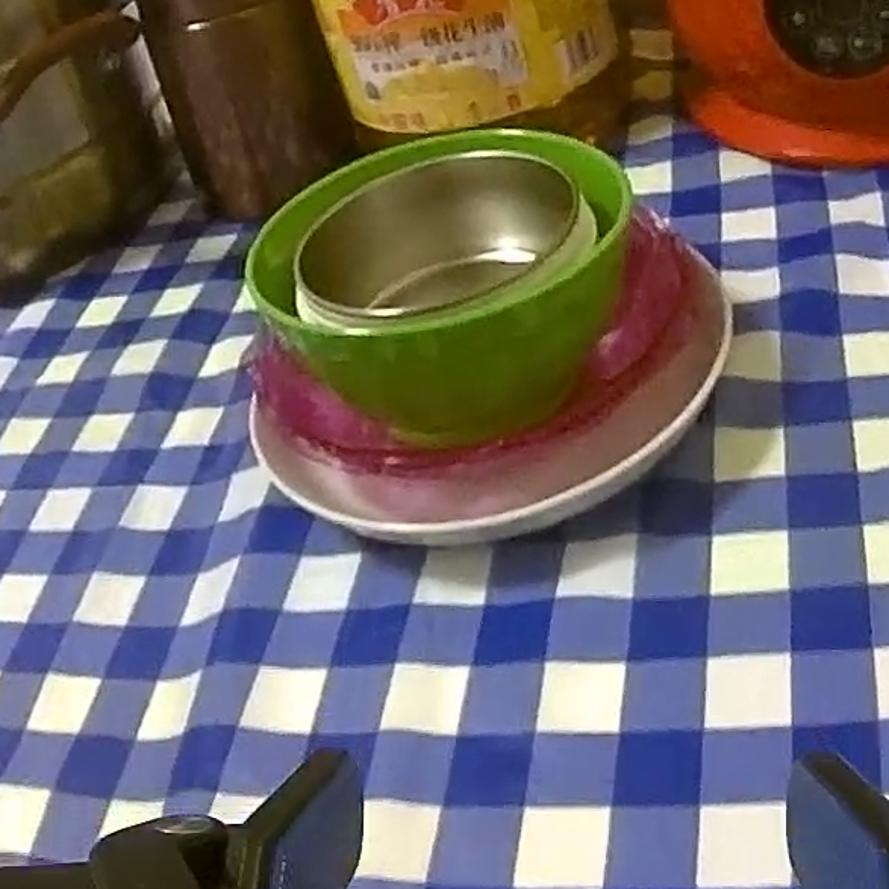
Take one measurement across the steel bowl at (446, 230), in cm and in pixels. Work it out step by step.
Real span ~ 11.8 cm
Edges: (296, 266), (583, 198)
Apparent span = sqrt((583 - 296)**2 + (266 - 198)**2) = 295 px
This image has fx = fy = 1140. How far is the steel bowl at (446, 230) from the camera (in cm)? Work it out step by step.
Depth = focal length * real span / apparent span = 1140 * 11.8 / 295 = 45.6 cm
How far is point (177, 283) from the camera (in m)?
0.649
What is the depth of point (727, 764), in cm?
34.6
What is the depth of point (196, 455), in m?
0.529
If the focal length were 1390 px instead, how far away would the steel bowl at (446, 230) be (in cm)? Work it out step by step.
Depth = focal length * real span / apparent span = 1390 * 11.8 / 295 = 55.6 cm
